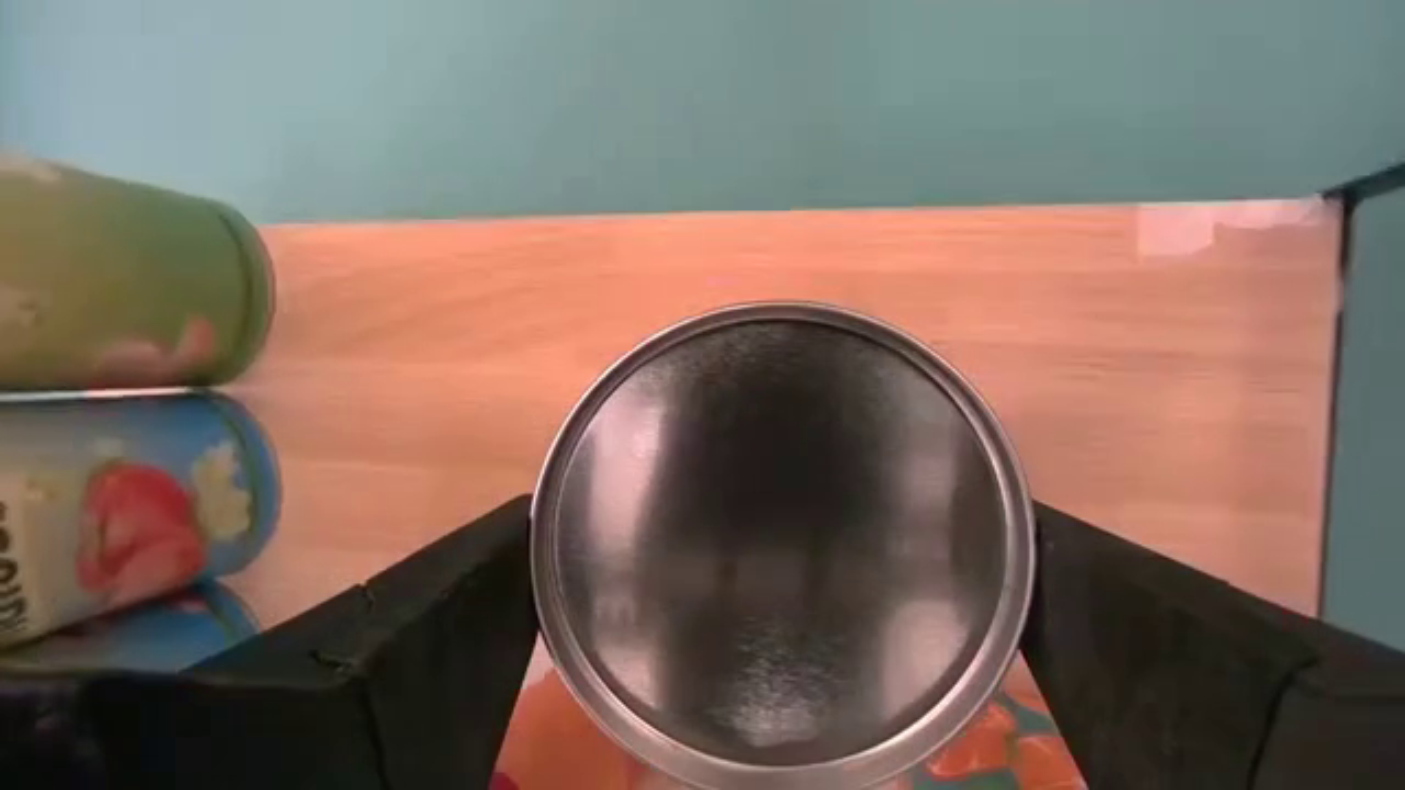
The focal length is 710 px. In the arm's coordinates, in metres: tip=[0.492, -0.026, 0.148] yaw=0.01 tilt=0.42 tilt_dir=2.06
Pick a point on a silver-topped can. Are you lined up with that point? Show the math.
Silver-topped can: pixel (784, 534)
Spot straight below the gripper: (774, 525)
Gap right in the picture ~ 0.003 m
Gap up in the picture ~ 0.000 m
Picture right, in the arm's axes = (cos(yaw), sin(yaw)) = (cos(0.01), sin(0.01)) = (1.000, 0.010)
Picture up, in the arm's axes = (-sin(yaw), cos(yaw)) = (-0.010, 1.000)
Move = gap right * picture right + gap up * picture up = 0.003 * (1.000, 0.010) + 0.000 * (-0.010, 1.000) = (0.003, 0.000) m
New position = tip + move = (0.492, -0.026) + (0.003, 0.000) = (0.495, -0.026) m
Distance to move = sqrt(0.003**2 + 0.000**2) = 0.003 m
Lined up (within 0.02 m)? 0.003 < 0.02, so yes
